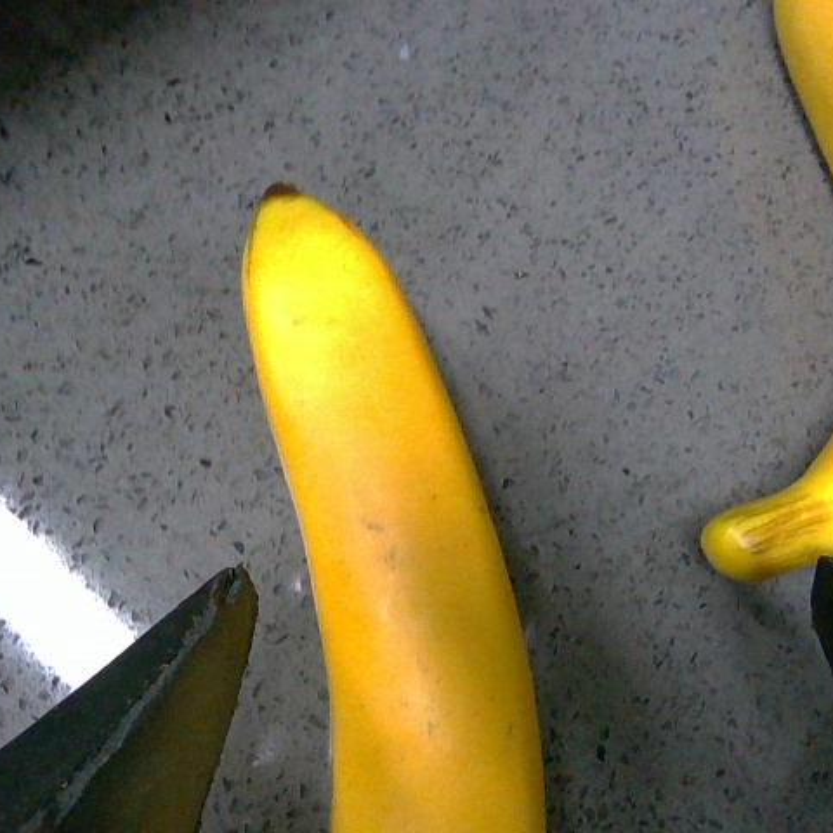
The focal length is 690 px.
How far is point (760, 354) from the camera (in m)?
0.17
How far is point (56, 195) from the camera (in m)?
0.15
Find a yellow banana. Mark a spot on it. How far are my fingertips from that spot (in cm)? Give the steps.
Where the fingertips would meet: at (511, 579), depth: about 10.0 cm
Yellow banana: at (427, 667), depth: about 11.0 cm
Ahead = object depth - fingertip depth = 11.0 - 10.0 = 1.0 cm
Right of the fingertips: about -1.3 cm
Down from the fingertips: about 1.6 cm
Straight-line distance = sqrt(ahead^2 + right^2 + down^2) = sqrt(1.0^2 + (-1.3)^2 + 1.6^2) = 2.3 cm
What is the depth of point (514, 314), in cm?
16.5
